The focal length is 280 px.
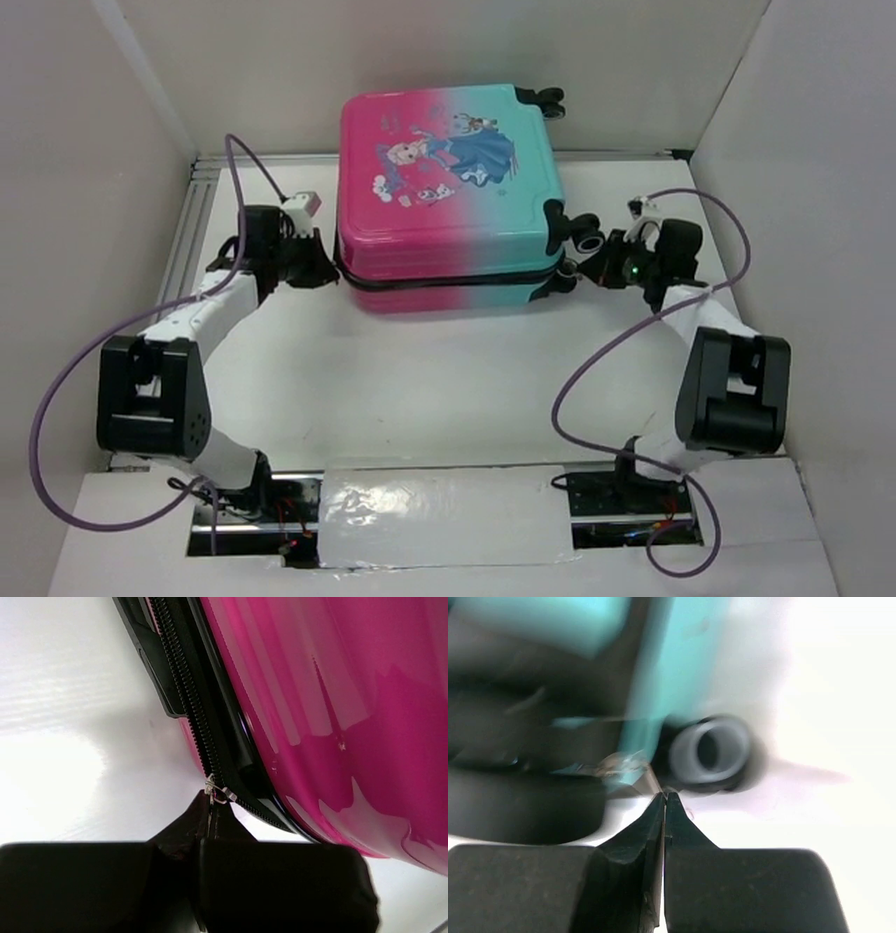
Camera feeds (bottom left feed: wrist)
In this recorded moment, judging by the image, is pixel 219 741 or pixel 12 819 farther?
pixel 12 819

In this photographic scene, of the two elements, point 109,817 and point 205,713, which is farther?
point 109,817

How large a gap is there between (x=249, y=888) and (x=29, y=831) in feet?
0.746

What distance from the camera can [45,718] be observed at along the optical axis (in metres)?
0.200

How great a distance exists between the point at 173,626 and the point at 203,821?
0.089 meters

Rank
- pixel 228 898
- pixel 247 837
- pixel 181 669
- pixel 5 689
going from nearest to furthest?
pixel 228 898 < pixel 247 837 < pixel 181 669 < pixel 5 689

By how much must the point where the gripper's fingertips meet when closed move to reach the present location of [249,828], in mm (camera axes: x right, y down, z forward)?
(31, 43, 118)

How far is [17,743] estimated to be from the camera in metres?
0.195

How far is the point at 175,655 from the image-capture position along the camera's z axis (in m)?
0.127

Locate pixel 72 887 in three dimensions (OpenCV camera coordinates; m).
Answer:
(-0.017, 0.013, 0.031)

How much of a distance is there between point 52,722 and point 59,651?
5.3 cm

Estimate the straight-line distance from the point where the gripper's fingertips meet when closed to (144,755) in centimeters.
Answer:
10.2

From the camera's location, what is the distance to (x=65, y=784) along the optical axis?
8.18 inches

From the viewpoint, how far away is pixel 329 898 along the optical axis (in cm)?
3.0

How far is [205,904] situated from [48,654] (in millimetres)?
231

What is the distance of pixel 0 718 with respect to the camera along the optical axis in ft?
0.624

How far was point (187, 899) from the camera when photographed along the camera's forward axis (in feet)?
0.198

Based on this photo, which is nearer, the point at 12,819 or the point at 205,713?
the point at 205,713

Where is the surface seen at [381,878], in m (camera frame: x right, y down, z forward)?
(0.193, 0.137, 0.335)

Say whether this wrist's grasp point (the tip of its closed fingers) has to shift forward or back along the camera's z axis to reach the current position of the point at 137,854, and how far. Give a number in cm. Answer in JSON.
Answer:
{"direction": "back", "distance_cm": 11.3}

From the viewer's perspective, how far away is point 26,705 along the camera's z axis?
195mm

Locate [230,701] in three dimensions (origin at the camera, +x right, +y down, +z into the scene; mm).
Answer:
(3, -31, 130)

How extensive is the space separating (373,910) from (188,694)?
117 mm

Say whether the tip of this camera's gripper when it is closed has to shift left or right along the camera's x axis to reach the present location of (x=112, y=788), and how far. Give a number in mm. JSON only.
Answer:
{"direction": "left", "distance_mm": 84}

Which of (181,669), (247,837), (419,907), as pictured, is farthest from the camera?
(419,907)

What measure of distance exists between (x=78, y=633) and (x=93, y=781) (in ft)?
0.368

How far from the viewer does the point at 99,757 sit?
216mm
